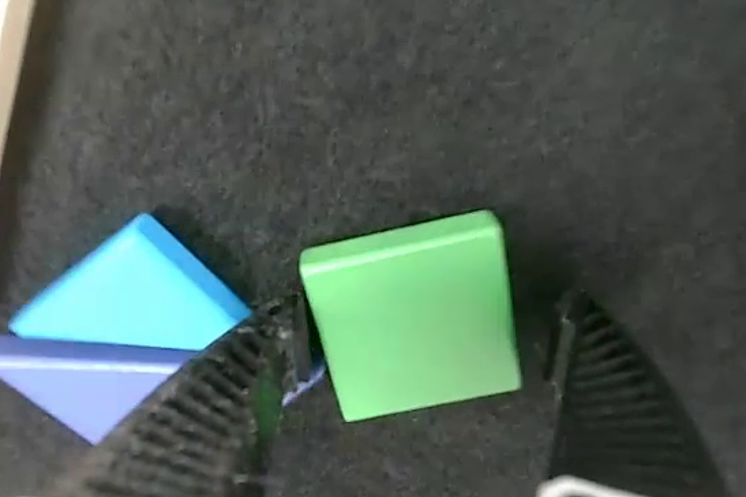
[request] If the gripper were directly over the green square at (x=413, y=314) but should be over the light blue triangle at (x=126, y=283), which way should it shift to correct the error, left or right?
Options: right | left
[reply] left
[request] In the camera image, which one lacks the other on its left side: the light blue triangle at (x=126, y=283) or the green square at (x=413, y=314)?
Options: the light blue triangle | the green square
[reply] the light blue triangle
